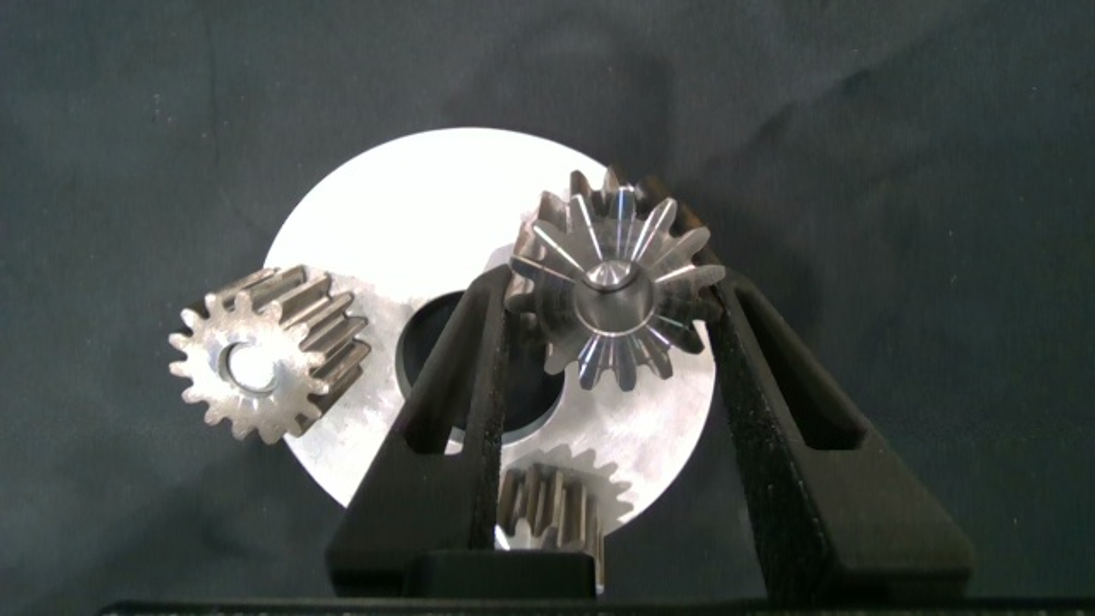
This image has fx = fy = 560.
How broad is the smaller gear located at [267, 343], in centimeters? About 4.3 centimeters across.
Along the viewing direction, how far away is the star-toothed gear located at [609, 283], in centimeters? About 10.6 centimeters.
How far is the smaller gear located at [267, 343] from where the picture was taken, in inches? 5.3 inches.
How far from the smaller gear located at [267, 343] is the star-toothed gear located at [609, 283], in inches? Straight line: 3.4 inches.
